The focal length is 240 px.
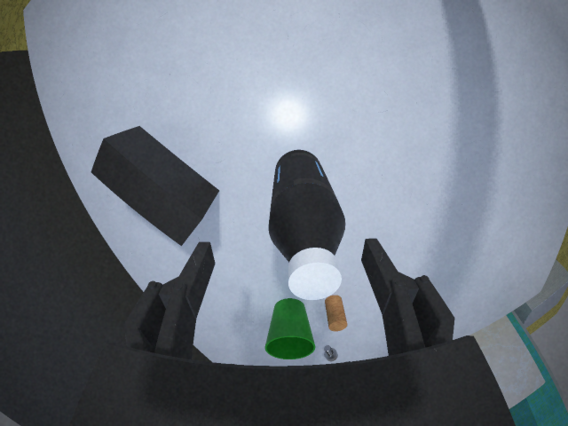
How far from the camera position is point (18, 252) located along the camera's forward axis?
24.0 centimetres

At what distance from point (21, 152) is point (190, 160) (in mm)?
430

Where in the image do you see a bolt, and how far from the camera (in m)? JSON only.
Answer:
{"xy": [330, 353], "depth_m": 0.467}

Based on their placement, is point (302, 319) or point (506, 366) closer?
point (302, 319)

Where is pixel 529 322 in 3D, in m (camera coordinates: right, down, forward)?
(1.433, 0.640, 0.755)

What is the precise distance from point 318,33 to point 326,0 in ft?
0.15

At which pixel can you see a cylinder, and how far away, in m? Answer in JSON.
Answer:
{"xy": [335, 313], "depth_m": 0.363}

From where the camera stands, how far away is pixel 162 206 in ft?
0.76

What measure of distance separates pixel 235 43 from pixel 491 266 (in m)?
0.63

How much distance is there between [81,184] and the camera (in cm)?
29.9

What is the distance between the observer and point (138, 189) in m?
0.22

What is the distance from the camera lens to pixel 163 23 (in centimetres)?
20.0

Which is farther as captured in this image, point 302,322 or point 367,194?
point 302,322

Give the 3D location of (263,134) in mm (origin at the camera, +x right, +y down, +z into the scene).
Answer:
(-25, -93, 273)

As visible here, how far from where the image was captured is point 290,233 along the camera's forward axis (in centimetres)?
15.1

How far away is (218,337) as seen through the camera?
47.4cm

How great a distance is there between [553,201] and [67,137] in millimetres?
997

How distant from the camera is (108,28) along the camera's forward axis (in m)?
0.19

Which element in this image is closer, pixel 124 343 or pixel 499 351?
pixel 124 343

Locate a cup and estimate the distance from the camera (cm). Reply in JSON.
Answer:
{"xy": [289, 326], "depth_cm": 34.0}

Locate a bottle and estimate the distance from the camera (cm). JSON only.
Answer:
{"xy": [306, 224], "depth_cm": 14.9}

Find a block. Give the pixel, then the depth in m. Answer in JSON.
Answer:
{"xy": [153, 182], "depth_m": 0.220}
